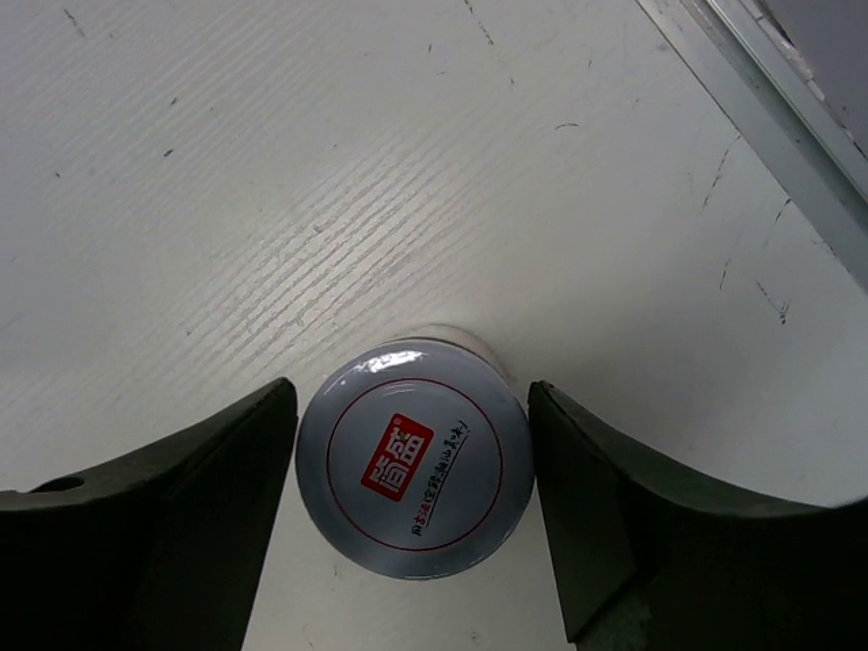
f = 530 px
Question: from the fingertips, is the white-lidded jar seen at (414, 460) under 5 cm away
Answer: yep

